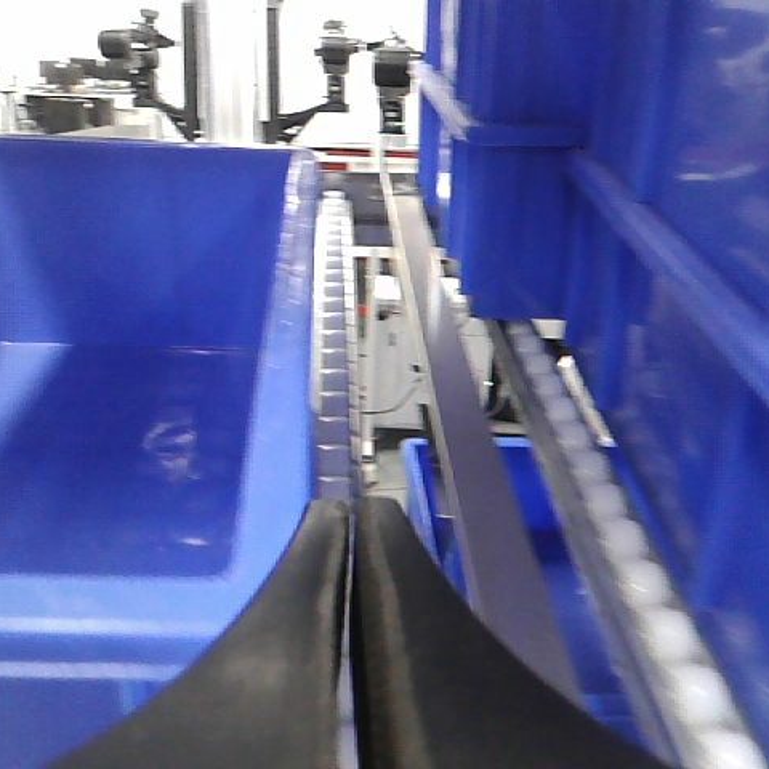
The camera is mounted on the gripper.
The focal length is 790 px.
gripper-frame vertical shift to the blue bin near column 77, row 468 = 18.1 cm down
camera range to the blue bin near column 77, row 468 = 51.5 cm
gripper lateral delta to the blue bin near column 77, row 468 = 17.4 cm left
